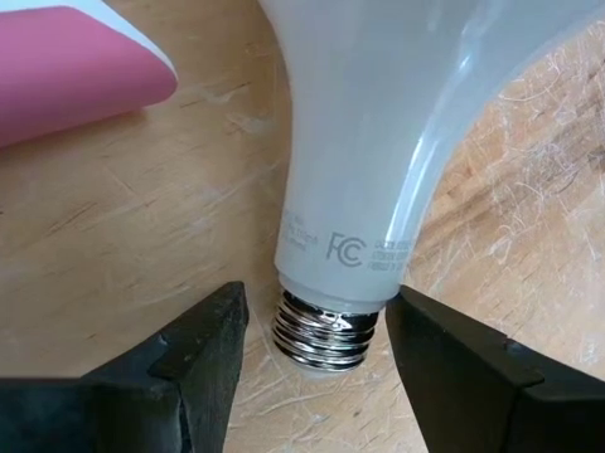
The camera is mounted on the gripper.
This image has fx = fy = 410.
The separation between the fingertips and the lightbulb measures 6.2 centimetres.
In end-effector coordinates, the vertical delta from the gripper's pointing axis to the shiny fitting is 0.2 centimetres down.
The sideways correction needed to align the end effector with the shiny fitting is 0.3 centimetres right.
